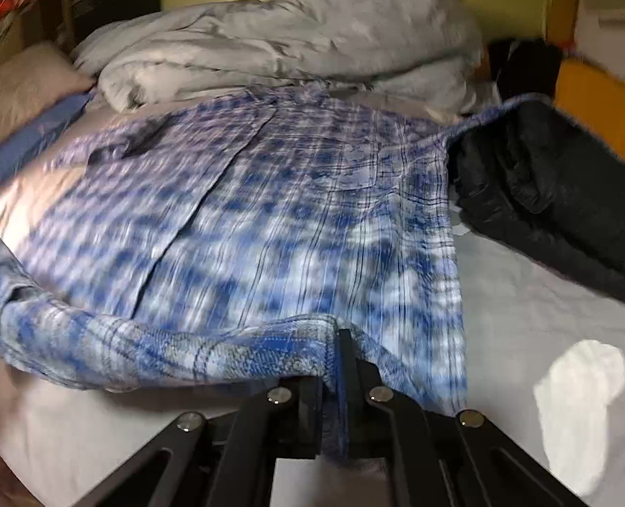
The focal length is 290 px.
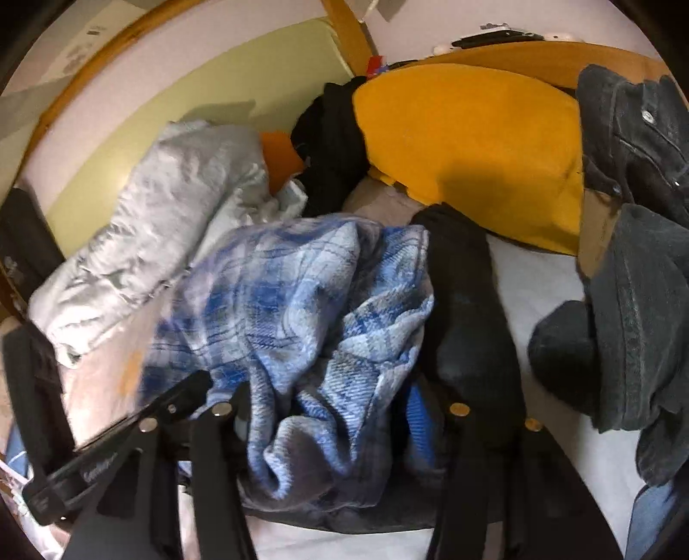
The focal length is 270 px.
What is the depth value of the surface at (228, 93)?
62.7 centimetres
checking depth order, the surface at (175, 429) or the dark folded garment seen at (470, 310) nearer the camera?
the surface at (175, 429)
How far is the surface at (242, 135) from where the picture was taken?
47.6 centimetres
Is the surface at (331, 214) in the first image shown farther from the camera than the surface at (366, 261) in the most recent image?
yes
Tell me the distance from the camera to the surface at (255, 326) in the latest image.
9.0 centimetres
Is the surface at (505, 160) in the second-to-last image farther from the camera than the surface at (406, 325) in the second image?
yes
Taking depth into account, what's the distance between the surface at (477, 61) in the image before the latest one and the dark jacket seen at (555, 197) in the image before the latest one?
54.7 centimetres
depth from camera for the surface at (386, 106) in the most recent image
37.7 centimetres
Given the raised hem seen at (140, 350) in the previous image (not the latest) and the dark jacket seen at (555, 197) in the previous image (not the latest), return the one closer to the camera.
the raised hem
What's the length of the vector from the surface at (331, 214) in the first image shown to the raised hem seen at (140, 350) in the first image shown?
20.0 centimetres
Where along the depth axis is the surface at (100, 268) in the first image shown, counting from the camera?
24.2 centimetres
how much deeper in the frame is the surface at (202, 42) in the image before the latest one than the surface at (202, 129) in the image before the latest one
8.5 centimetres
